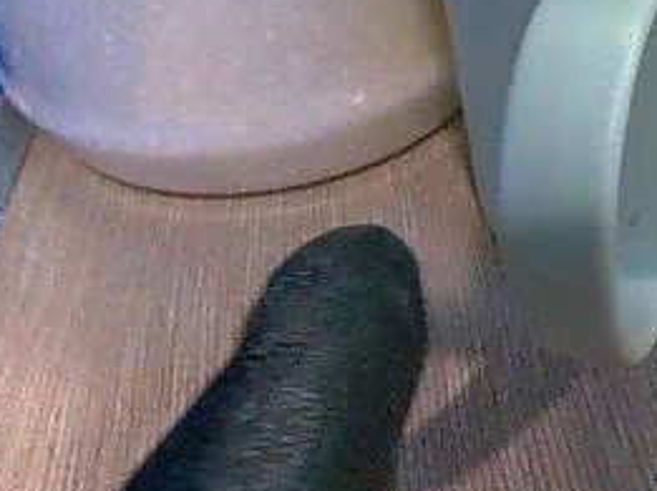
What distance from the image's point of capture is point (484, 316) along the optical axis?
173mm

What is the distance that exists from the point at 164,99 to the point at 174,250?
3.4 centimetres

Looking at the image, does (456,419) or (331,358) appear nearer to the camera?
(331,358)

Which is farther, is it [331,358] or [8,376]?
[8,376]

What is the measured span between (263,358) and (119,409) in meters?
0.11

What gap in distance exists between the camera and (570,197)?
0.10 meters

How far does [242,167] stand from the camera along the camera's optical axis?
0.637ft

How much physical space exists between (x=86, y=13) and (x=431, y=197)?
0.226 ft

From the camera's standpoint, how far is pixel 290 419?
7.1 centimetres

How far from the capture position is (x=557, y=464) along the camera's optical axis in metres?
0.15

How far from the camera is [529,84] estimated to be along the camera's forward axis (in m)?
0.10

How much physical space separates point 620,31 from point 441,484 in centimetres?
7.7

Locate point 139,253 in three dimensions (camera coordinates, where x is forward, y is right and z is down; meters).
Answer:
(0.208, -0.035, 0.001)

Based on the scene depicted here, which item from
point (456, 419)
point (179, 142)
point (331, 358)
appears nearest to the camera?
point (331, 358)

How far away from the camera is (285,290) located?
3.41 inches

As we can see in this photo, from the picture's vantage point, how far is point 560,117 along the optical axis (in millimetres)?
100

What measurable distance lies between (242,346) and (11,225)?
152mm

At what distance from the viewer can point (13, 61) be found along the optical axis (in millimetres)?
193

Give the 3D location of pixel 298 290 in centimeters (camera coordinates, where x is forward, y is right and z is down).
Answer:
(8.5, -0.2, 0.4)

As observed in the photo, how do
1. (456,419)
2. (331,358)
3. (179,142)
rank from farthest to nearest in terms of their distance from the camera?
(179,142), (456,419), (331,358)

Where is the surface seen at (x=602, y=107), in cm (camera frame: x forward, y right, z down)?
(9.8, 2.7, -1.4)

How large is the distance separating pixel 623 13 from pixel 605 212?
0.02m
